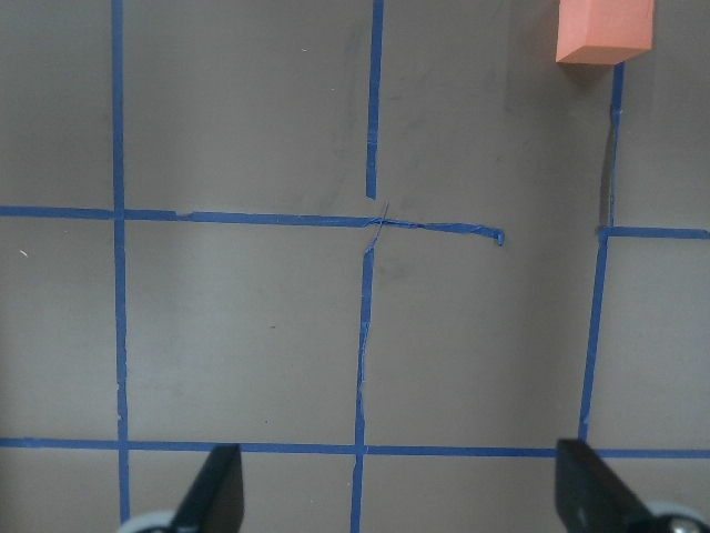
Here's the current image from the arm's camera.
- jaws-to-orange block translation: 0.195 m to the right, 0.228 m up, 0.305 m forward
